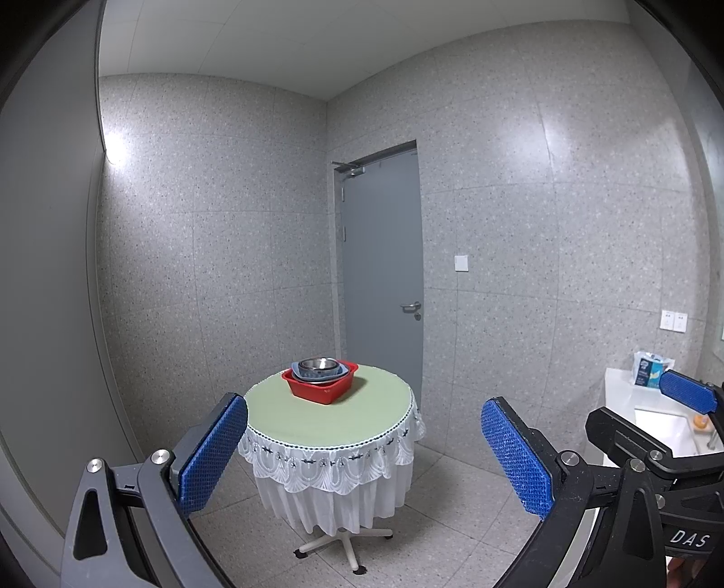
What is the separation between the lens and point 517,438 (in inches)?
3.27

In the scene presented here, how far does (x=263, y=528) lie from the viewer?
115.9 centimetres

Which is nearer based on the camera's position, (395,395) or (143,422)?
(395,395)

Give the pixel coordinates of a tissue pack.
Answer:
(649, 371)

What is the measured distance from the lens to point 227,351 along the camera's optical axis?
72.52 inches

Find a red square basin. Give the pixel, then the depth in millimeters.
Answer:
(321, 387), 859 millimeters

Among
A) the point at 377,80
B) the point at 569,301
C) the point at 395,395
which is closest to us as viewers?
the point at 395,395

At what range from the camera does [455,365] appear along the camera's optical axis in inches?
65.79

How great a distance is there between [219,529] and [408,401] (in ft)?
4.38

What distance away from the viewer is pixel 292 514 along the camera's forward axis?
28.80 inches

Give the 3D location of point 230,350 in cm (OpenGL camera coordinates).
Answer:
(-93.6, -26.1, -185.7)

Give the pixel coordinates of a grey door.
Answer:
(382,276)

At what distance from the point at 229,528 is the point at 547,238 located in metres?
2.30

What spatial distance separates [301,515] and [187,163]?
2038 millimetres

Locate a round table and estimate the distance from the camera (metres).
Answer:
(330,421), 0.794 metres

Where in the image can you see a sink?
[660,421]

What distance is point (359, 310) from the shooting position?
2.32m

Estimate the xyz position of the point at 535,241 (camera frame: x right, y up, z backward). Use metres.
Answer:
(0.884, 0.369, -1.198)

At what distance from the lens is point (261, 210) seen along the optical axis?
1.87 metres

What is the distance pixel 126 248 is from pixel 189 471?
74.02 inches

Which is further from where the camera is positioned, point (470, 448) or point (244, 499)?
point (470, 448)

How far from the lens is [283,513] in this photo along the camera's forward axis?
75.9cm
